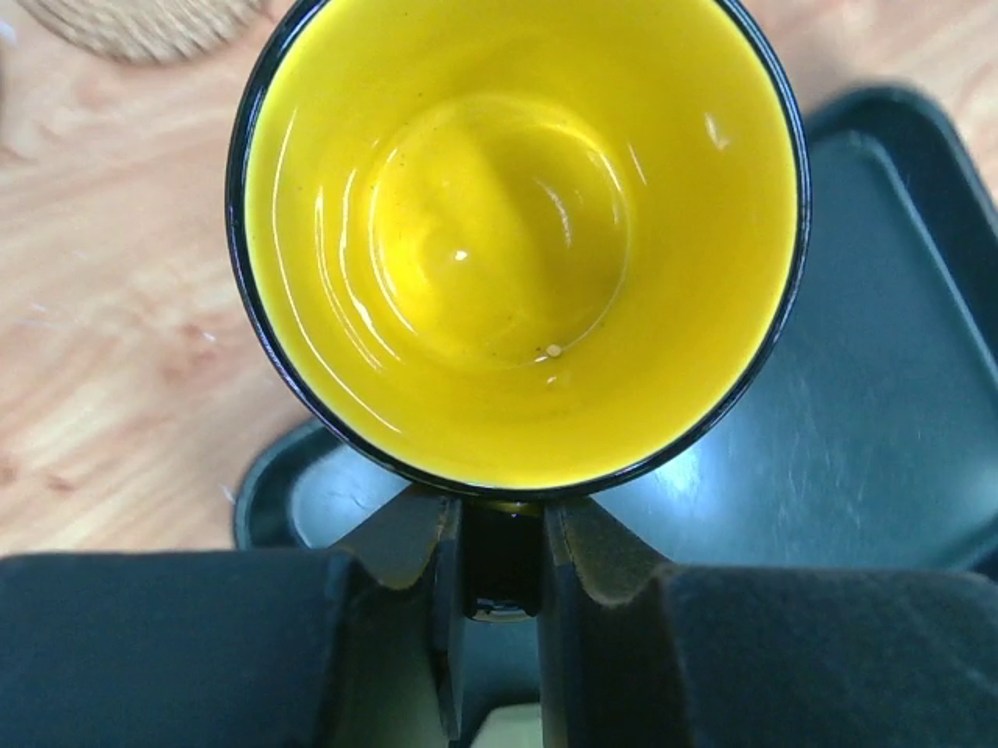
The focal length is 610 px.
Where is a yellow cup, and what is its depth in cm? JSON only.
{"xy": [518, 217], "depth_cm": 12.1}
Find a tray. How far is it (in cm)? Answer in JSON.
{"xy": [853, 458], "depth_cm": 28.3}
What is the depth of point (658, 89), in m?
0.102
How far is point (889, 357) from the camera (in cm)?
28.4
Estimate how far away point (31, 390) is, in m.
0.233
